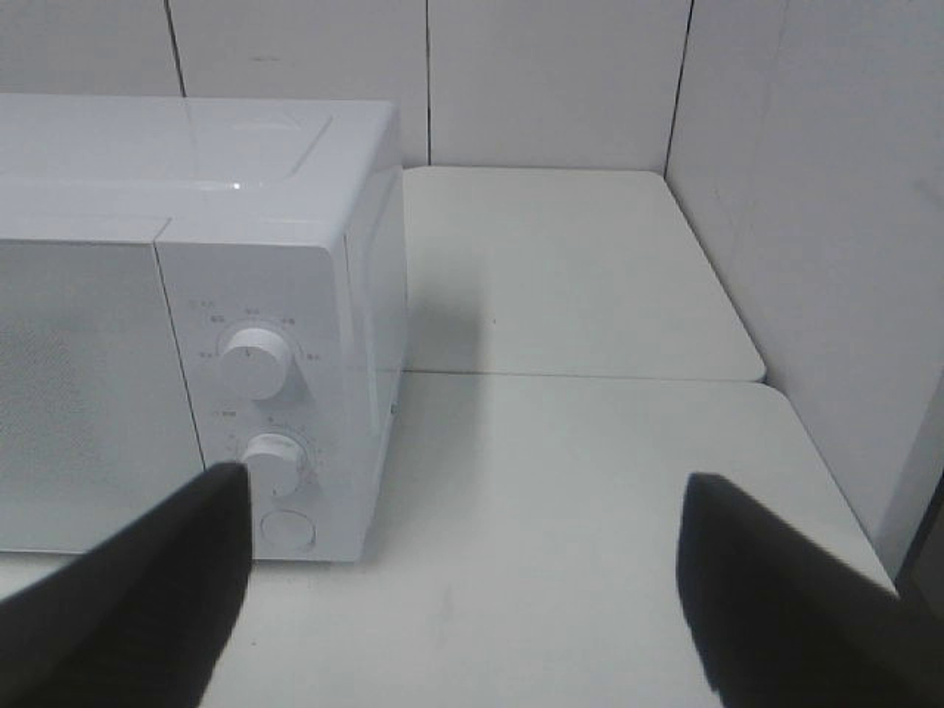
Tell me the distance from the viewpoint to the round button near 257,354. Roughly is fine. 39 centimetres
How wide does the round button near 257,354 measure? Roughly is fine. 4 centimetres
